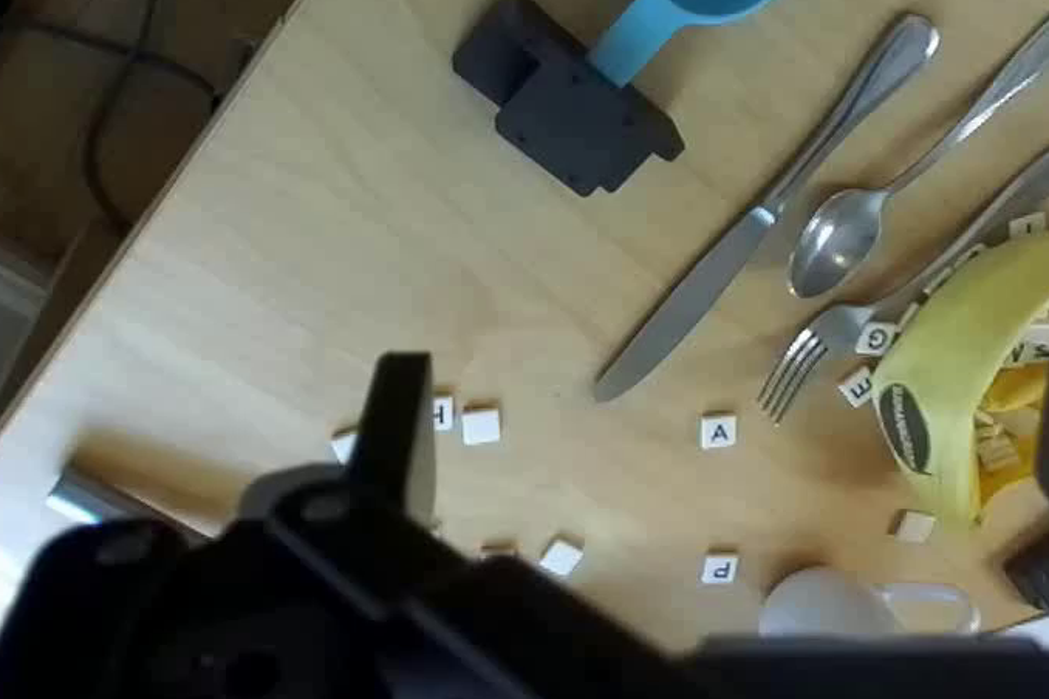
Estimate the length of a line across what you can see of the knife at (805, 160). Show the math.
Real size ≈ 25.2 cm
Opposite edges: (596, 398), (928, 21)
Apparent size = √((928 - 596)² + (398 - 21)²) = 502 px
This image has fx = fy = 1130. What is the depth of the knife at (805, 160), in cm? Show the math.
Distance from the camera = focal length · real size / apparent size = 1130 · 25.2 / 502 = 56.7 cm
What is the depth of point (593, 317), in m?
0.588
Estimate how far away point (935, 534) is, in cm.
67.2
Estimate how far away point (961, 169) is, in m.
0.588
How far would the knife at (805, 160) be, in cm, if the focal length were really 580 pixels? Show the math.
Distance from the camera = focal length · real size / apparent size = 580 · 25.2 / 502 = 29.1 cm
